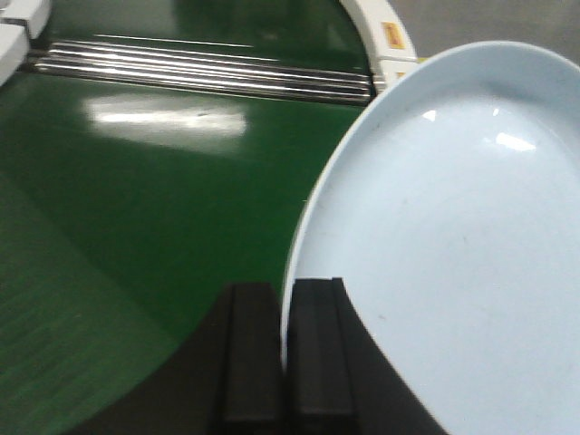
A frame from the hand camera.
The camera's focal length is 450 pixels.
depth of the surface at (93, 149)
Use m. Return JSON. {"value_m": 0.521}
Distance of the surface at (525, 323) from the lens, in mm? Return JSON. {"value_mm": 166}
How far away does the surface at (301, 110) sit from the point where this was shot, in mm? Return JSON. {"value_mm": 624}
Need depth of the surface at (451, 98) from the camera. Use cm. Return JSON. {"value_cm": 16.4}
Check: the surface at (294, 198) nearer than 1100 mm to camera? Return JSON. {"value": true}
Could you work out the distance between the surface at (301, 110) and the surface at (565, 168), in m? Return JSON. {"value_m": 0.463}
